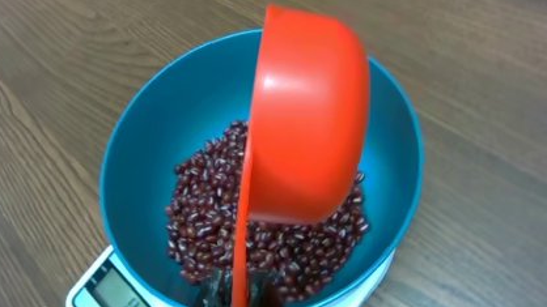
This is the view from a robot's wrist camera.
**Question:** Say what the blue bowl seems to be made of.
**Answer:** plastic

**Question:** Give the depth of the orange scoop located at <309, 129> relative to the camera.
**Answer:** 3.6 in

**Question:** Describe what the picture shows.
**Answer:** A red-orange measuring cup is held over a blue bowl of dark red beans, which sits on a white digital scale on a wooden surface.

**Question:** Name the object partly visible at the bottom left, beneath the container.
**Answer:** a digital kitchen scale

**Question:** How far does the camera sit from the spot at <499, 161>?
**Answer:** 12.0 in

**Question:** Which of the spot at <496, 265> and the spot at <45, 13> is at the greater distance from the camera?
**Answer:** the spot at <45, 13>

